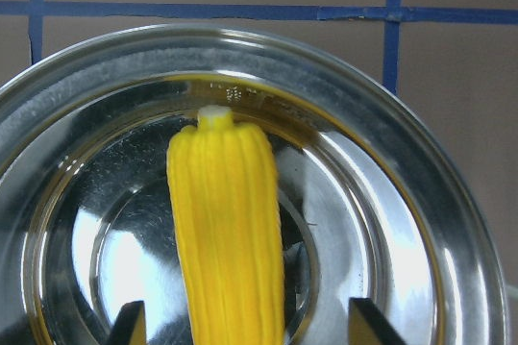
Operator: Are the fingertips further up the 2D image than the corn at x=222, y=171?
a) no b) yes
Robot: a)
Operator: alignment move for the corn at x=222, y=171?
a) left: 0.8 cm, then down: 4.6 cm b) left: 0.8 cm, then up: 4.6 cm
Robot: b)
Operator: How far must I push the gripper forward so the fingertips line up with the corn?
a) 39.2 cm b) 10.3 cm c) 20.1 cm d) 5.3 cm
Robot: d)
